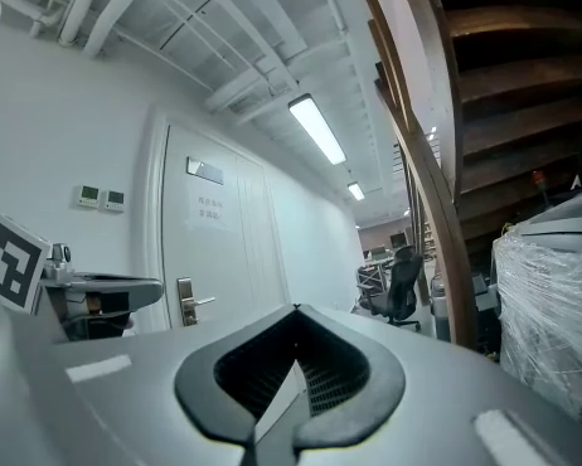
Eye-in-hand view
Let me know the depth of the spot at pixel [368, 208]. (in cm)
416.5 cm
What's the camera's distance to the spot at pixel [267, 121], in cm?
171.2 cm
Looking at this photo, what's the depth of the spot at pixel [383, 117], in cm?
154.0 cm
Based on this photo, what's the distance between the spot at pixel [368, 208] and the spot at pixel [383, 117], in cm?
282.8 cm
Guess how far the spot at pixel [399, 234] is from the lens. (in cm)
425.7 cm
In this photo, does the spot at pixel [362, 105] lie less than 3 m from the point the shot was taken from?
yes
